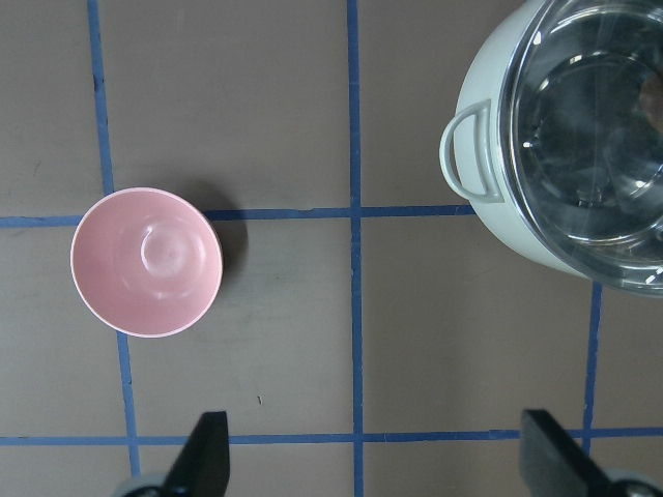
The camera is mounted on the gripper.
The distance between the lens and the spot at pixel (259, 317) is 19.2 in.
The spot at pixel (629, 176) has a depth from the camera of 16.3 in.
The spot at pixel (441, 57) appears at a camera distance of 17.5 in.
